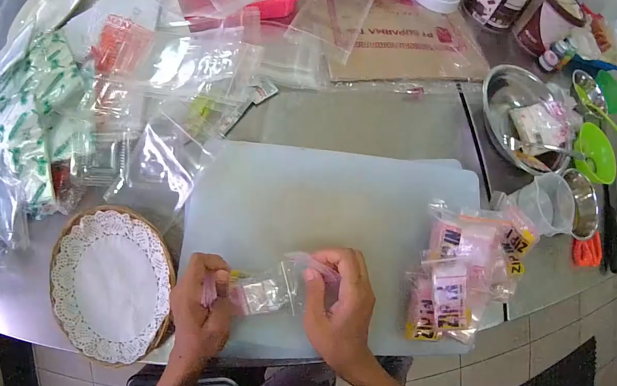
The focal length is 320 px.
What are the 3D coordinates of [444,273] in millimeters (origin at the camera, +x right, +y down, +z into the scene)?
(136, 81, 294)

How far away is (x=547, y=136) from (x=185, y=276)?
1.727ft

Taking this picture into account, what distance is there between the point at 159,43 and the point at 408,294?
0.46 m

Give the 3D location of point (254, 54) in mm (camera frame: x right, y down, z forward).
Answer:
(-74, -190, 409)

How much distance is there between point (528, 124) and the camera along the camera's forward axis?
405 millimetres

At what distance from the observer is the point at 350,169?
0.35 metres

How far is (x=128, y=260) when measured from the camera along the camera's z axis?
0.35m

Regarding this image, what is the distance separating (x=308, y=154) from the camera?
355 millimetres

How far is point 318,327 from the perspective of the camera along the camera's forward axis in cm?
27.7

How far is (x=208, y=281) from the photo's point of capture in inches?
11.04

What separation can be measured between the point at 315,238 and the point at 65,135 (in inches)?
14.65

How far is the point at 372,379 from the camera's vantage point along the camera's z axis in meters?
0.28

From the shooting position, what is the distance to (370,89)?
16.73 inches

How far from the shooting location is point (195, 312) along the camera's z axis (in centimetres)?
26.7

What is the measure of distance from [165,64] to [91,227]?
0.803 ft

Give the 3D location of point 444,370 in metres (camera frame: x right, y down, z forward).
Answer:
(0.558, 0.728, 1.083)
